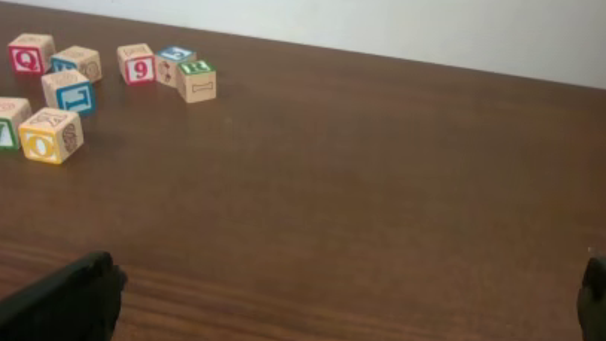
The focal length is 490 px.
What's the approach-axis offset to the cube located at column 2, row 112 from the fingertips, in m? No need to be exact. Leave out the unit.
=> 0.26
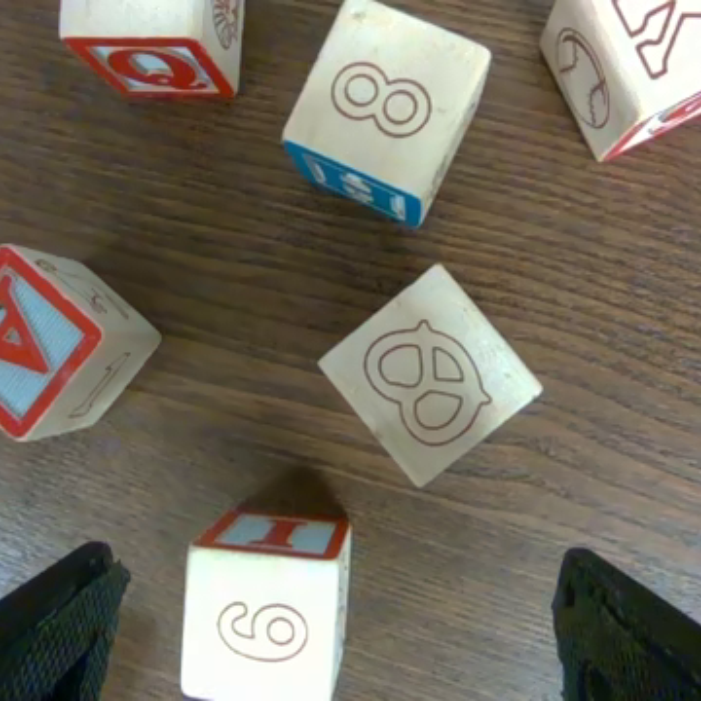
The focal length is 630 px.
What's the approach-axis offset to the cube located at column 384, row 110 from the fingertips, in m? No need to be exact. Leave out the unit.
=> 0.06
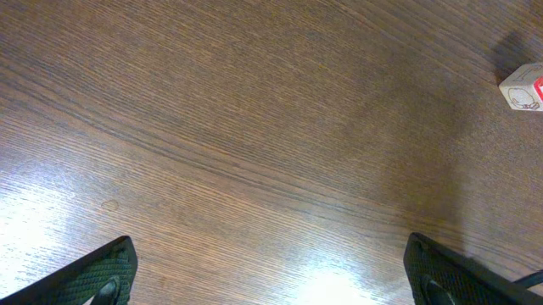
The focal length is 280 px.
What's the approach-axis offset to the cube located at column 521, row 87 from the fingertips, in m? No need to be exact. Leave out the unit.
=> 0.16
